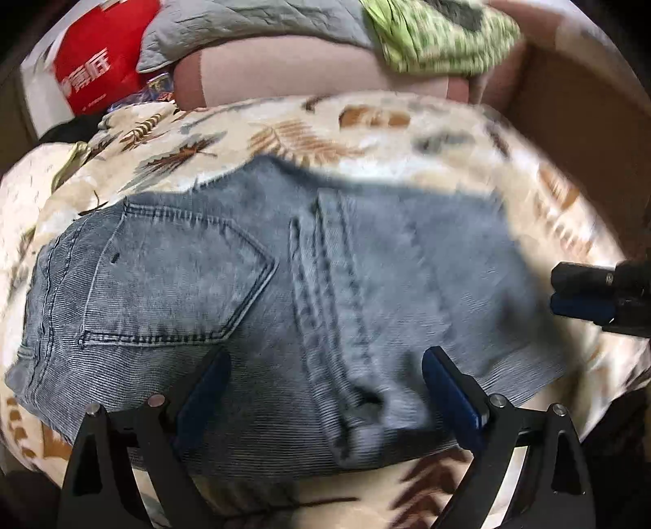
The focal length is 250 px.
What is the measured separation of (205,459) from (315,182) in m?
0.211

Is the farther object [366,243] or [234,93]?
[234,93]

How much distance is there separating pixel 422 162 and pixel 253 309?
233mm

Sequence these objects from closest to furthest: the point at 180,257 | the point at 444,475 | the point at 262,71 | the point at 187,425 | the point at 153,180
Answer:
the point at 187,425
the point at 444,475
the point at 180,257
the point at 153,180
the point at 262,71

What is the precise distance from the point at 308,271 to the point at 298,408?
8.6 cm

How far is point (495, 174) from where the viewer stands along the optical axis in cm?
23.9

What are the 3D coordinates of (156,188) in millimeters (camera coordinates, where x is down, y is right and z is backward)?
(-104, -191, -224)

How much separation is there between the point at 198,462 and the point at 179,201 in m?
0.181

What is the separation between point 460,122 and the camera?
0.382 metres

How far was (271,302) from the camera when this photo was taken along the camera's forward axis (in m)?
0.146

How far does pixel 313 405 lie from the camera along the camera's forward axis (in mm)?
108

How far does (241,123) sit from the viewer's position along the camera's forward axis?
12.87 inches

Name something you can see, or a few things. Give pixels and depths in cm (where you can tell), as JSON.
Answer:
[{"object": "green patterned cloth", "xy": [443, 36]}, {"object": "pink cushion", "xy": [305, 68], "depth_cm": 42.2}, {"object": "grey quilt", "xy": [252, 20]}, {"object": "red-and-white bag", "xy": [97, 56]}, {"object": "leaf-print blanket", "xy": [284, 134], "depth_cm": 29.7}]

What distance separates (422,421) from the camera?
0.090m

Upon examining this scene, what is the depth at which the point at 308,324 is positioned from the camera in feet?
0.457

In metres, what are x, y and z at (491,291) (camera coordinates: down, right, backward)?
(0.008, 0.122, -0.153)

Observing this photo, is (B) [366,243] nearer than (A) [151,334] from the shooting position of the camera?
No

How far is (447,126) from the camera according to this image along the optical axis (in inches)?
13.91
